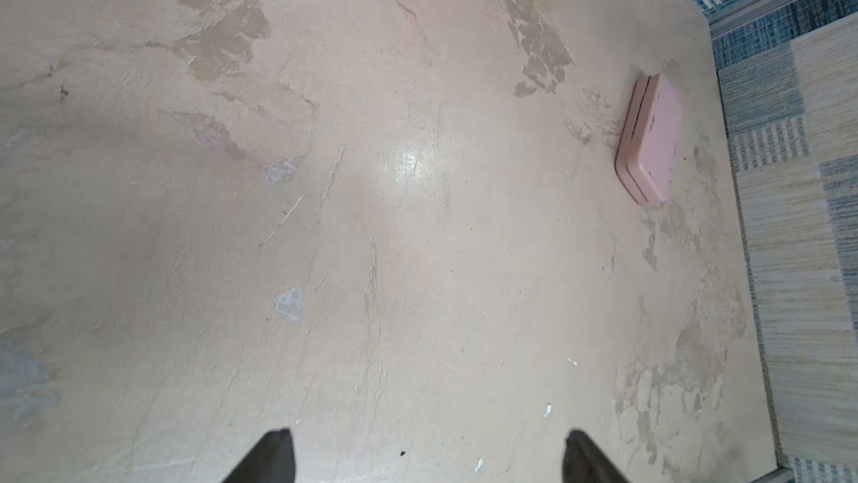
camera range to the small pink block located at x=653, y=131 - 47.0 cm
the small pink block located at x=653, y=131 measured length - 16.0 cm
